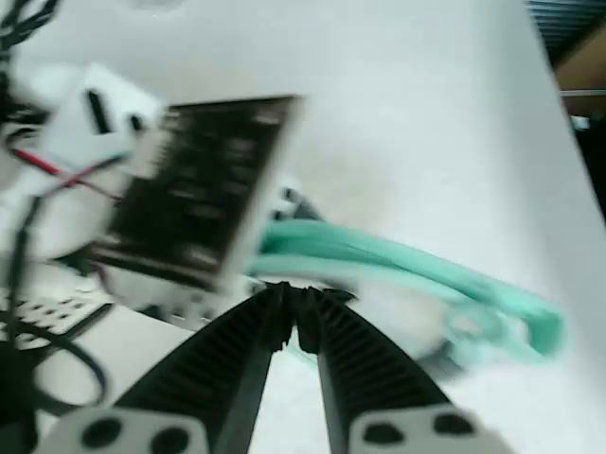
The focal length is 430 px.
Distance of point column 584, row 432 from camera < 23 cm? nope
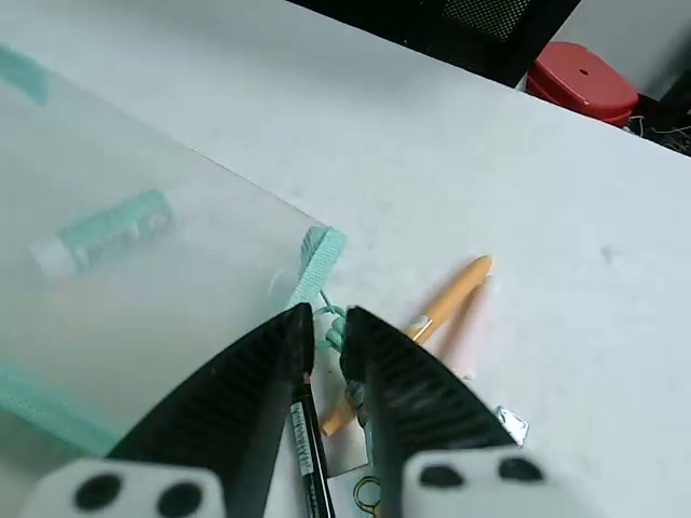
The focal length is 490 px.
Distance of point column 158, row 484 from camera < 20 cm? yep
